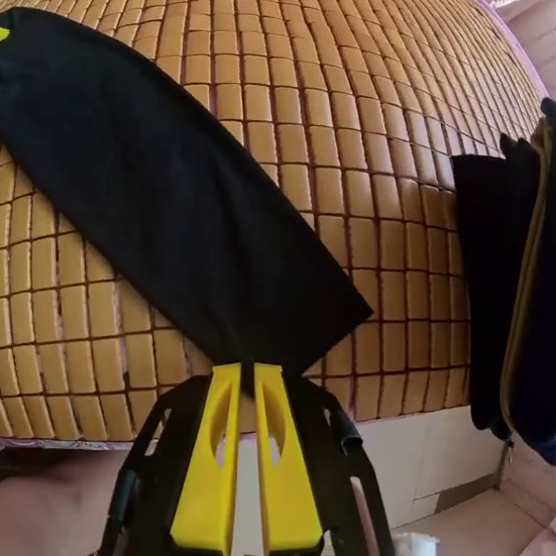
camera to the spot at pixel (346, 293) distance pls
Measure in centimetres.
=> about 18.9 cm
Calculate the distance from the spot at pixel (355, 159) to the spot at pixel (346, 293). Measure in centimetres.
=> about 10.0 cm
depth from camera for the spot at pixel (363, 376)
Measure in centimetres.
=> about 18.4 cm
In this picture, how far from the camera is the spot at pixel (290, 145) in centimetres?
=> about 19.7 cm
From the camera, how far is the spot at pixel (143, 404) in centimetres?
=> about 15.5 cm
Compute the norm of the vector from the spot at pixel (363, 376) to the spot at pixel (237, 351). Measure in centimetres.
=> about 9.0 cm
Depth check: which is nearer the camera, the spot at pixel (355, 159) or the spot at pixel (237, 351)?
=> the spot at pixel (237, 351)
